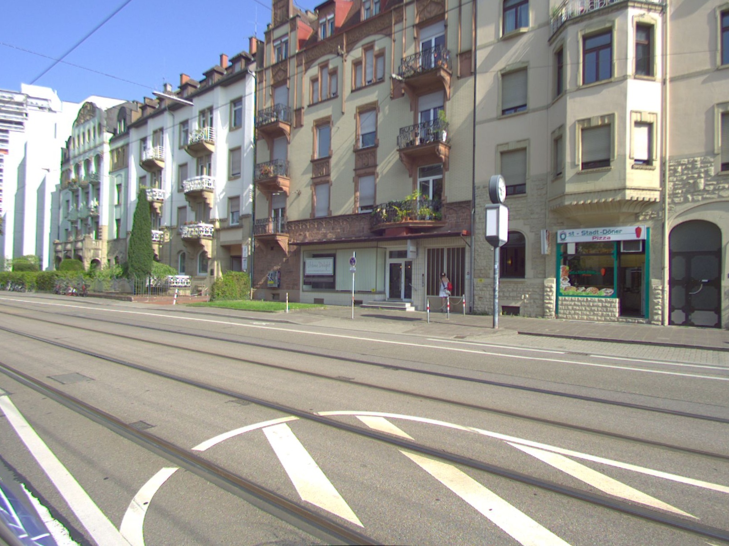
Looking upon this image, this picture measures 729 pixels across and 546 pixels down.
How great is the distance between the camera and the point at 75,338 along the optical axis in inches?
446

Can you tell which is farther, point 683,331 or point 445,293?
point 445,293

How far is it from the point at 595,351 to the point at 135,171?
43.7 m

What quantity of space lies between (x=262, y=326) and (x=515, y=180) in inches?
480

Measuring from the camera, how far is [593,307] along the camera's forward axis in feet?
56.5

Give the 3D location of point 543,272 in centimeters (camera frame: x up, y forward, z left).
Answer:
(2, 1854, -728)

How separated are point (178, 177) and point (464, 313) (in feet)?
94.4

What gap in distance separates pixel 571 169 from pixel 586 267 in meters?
5.85

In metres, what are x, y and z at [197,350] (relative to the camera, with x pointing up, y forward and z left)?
(-1.58, 9.54, 3.51)

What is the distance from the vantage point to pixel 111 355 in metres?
8.67

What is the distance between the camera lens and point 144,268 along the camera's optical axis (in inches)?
1205

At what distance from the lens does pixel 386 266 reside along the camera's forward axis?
80.4 ft

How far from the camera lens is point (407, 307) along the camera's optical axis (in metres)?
22.3

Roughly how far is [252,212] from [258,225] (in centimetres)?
115

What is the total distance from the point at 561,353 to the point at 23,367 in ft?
37.0

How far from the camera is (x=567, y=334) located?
14.0 meters

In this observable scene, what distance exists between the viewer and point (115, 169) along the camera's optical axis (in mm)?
46445

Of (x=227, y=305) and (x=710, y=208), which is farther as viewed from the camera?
(x=227, y=305)

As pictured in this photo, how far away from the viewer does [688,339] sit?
12.9 meters

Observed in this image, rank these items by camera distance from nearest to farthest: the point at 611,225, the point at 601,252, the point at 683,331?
the point at 683,331
the point at 611,225
the point at 601,252

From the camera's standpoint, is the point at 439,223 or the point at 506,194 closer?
the point at 506,194

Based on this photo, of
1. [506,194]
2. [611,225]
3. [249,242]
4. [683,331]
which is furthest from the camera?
[249,242]

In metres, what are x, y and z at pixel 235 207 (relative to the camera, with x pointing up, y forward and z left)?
(4.62, 33.02, 9.40)
